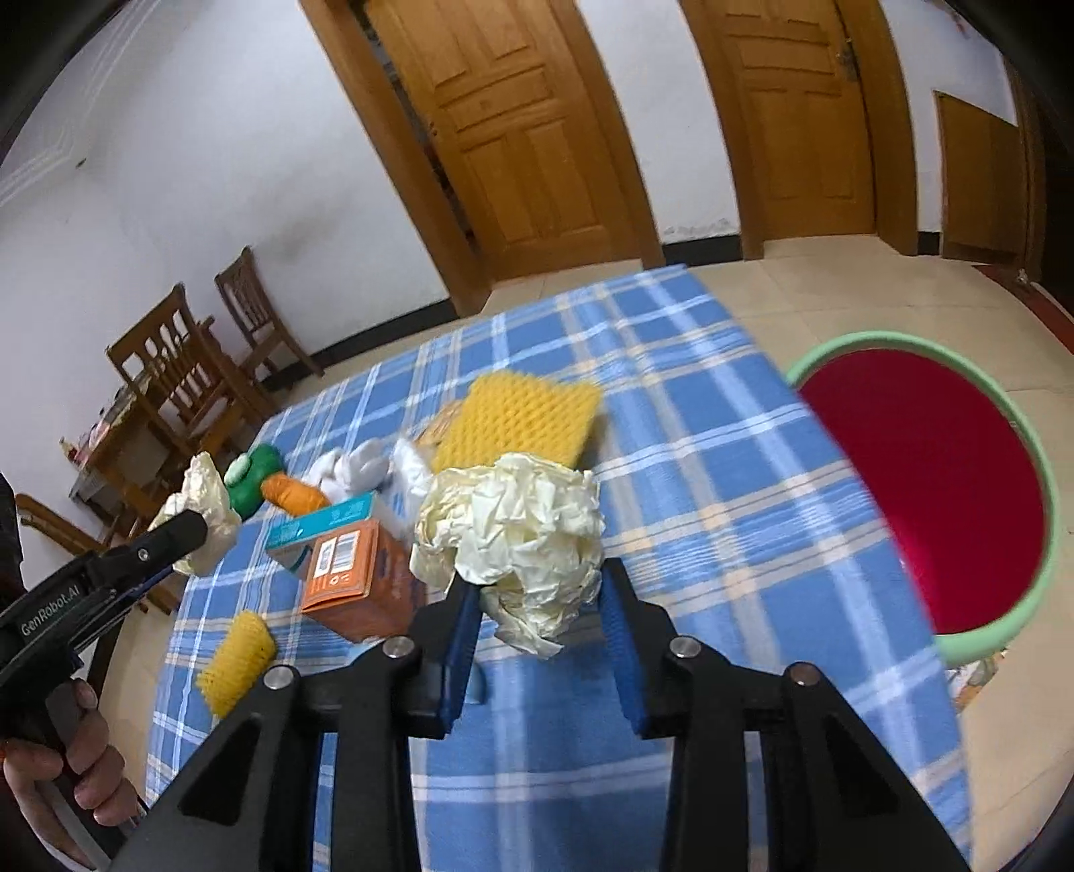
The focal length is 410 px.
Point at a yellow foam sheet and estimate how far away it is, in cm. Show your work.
Pixel: (517, 422)
Edges: (453, 421), (595, 416)
Span in the image = sqrt((595 - 453)^2 + (421 - 416)^2) = 142 px
True span ≈ 8.2 cm
Depth = focal length * true span / span in the image = 410 * 8.2 / 142 = 23.7 cm
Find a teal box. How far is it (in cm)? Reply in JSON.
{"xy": [322, 529], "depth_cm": 19.9}
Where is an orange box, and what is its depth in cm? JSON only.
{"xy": [355, 583], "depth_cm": 16.3}
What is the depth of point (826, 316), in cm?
106.0
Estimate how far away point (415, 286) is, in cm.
179.5
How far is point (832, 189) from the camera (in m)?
1.24
